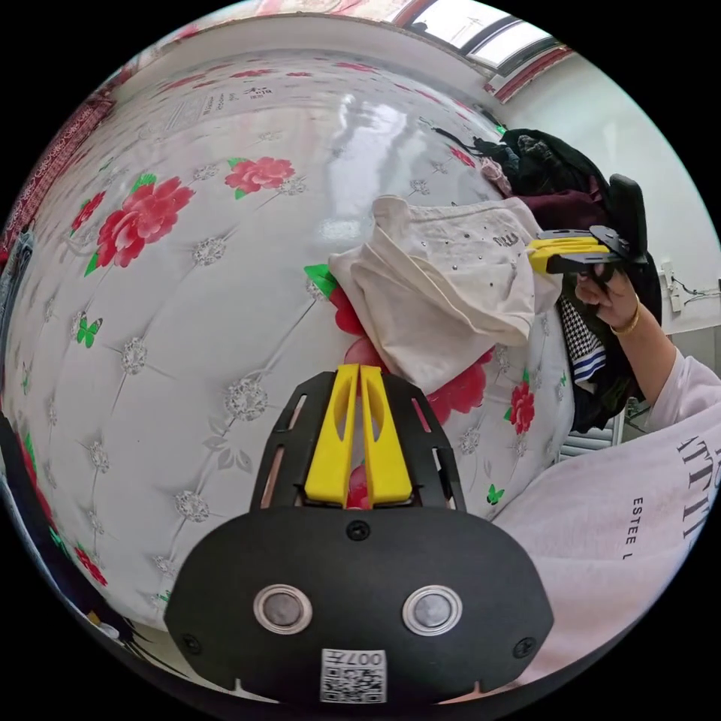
Where along the depth axis is the glossy floral bedcover located at (x=188, y=315), counting from the camera?
=> 14.8 cm.
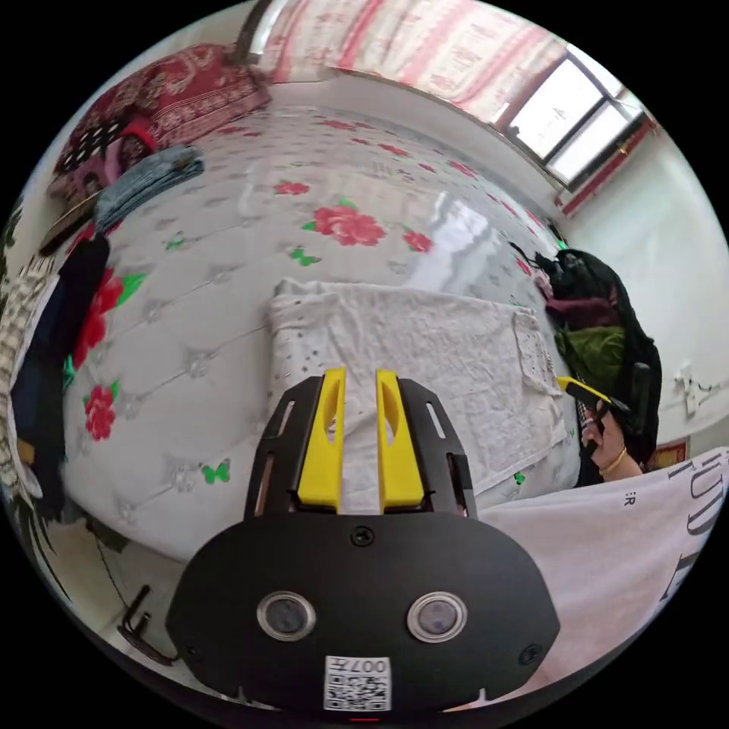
Where along the depth axis is the surface at (x=547, y=332), counting from the camera?
=> 51.0 cm.
